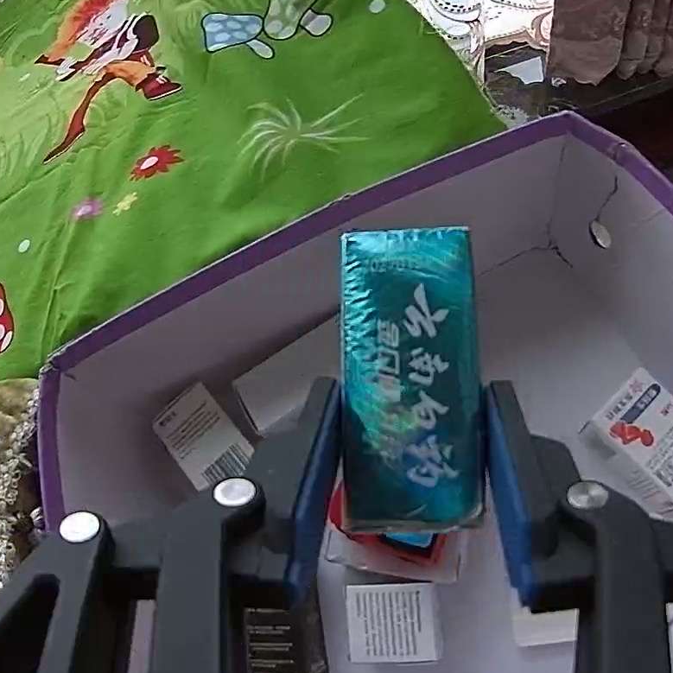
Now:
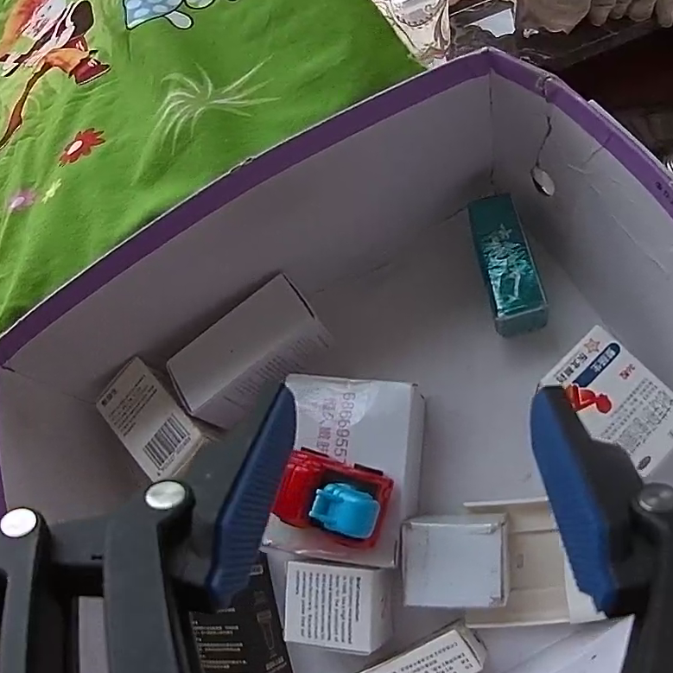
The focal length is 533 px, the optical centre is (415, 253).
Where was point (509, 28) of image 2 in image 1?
[538, 76]
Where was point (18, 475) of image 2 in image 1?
[74, 486]
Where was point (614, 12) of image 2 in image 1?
[641, 67]
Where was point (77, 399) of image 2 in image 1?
[132, 411]
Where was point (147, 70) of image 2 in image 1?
[230, 95]
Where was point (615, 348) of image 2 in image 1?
[656, 388]
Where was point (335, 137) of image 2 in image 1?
[427, 182]
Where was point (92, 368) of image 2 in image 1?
[155, 382]
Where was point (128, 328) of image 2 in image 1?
[199, 346]
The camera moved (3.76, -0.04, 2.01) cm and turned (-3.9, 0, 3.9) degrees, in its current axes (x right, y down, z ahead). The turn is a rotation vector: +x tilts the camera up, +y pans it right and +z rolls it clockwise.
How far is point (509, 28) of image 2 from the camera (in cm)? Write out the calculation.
Same point in image 1: (538, 76)
Lens distortion: too large to triangulate
Depth ≈ 98.8 cm
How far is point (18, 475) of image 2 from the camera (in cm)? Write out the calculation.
Same point in image 1: (74, 486)
Lens distortion: too large to triangulate
Depth ≈ 18.6 cm
